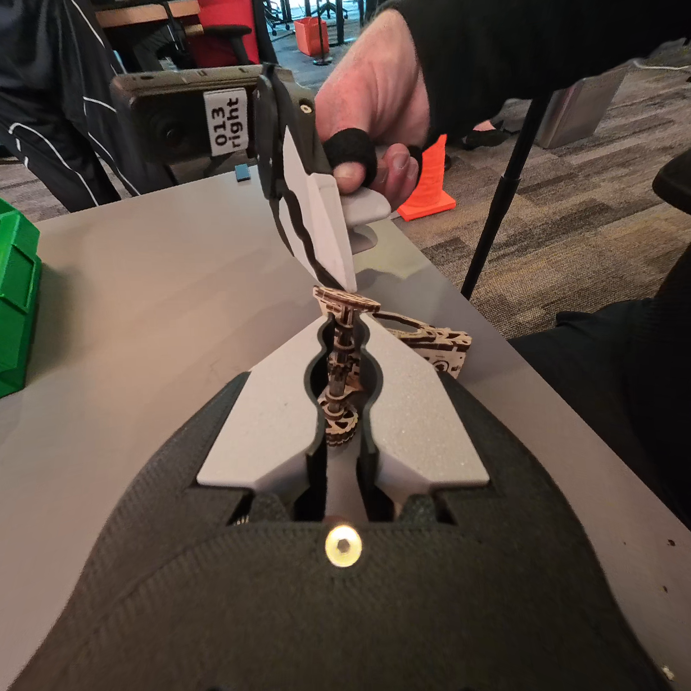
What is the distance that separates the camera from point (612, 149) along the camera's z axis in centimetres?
178.4

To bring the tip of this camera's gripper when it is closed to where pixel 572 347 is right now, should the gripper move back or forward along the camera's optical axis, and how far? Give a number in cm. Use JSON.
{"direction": "forward", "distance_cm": 11.2}

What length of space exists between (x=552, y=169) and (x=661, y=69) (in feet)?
7.168

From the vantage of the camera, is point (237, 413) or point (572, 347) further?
point (572, 347)

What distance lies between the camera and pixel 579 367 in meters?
0.239

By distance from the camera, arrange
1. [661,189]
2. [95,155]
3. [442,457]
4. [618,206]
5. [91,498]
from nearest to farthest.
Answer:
1. [442,457]
2. [91,498]
3. [661,189]
4. [95,155]
5. [618,206]

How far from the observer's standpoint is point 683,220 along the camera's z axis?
134.8cm

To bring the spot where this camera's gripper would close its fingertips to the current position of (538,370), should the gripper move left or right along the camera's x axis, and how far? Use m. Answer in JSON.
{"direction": "right", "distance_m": 0.173}

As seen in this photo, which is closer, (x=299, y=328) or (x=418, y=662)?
(x=418, y=662)

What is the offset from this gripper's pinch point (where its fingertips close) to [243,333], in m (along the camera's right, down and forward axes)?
(-0.089, 0.005, 0.101)

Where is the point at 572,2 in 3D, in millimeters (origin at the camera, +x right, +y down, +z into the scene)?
(145, -219, 185)

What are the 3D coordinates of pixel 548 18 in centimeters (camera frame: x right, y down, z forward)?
(13.2, -21.2, 18.8)

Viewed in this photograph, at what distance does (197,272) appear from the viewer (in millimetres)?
303

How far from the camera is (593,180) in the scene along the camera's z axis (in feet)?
5.257

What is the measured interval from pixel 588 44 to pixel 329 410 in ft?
1.026

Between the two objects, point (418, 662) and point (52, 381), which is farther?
point (52, 381)

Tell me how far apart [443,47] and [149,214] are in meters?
0.370

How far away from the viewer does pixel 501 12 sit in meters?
0.182

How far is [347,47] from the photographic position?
363.0cm

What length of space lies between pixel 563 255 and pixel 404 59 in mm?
1439

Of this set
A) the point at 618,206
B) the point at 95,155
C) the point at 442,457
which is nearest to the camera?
the point at 442,457

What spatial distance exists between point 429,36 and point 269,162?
12.6cm

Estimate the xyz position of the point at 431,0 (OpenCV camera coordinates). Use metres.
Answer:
(0.052, -0.209, 0.176)

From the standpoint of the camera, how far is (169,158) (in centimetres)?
19.3

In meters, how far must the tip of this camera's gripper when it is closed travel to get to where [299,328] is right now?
0.107

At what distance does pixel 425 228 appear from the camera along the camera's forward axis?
1.447m

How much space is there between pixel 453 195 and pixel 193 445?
1.862m
